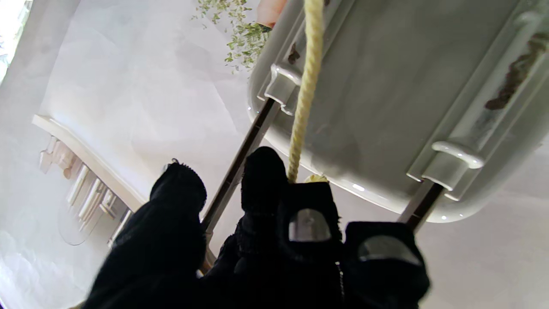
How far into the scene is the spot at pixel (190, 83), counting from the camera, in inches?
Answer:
18.9 in
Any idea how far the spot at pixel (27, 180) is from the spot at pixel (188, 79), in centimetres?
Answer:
47.8 cm
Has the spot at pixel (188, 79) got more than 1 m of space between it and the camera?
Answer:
no
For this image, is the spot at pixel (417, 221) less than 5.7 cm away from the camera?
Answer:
no
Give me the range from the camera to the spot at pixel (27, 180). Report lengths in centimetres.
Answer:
55.9 cm
